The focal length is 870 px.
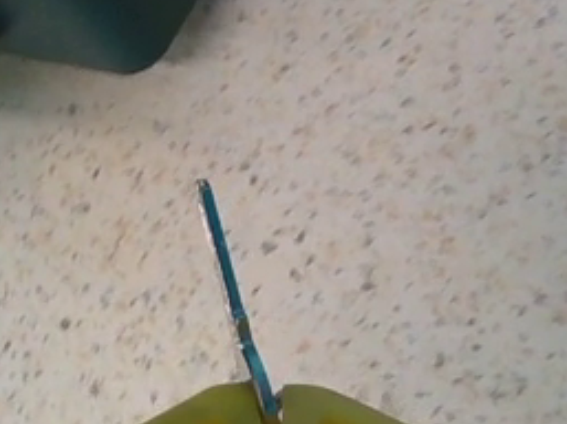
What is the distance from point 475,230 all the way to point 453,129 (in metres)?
0.028

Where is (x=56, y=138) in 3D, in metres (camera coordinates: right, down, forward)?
(-0.078, -0.026, 0.292)

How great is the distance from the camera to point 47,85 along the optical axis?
30.3 cm

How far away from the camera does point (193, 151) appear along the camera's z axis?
261 millimetres

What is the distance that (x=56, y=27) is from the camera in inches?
9.66

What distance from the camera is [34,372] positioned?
264 mm

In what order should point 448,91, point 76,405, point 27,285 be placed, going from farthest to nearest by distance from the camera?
point 27,285 → point 76,405 → point 448,91

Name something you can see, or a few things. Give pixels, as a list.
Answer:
- key [223,272]

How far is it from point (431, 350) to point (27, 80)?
181 millimetres

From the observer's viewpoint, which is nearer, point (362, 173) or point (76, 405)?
point (362, 173)

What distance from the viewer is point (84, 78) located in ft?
0.967

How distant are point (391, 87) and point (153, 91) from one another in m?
0.083

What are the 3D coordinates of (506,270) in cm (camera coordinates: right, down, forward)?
(5.2, 1.3, 20.6)

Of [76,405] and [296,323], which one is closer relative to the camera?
[296,323]

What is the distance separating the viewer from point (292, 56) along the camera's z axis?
0.255m

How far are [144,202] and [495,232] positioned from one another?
10.8cm

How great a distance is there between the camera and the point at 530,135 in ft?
0.697

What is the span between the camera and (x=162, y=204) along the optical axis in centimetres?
26.1
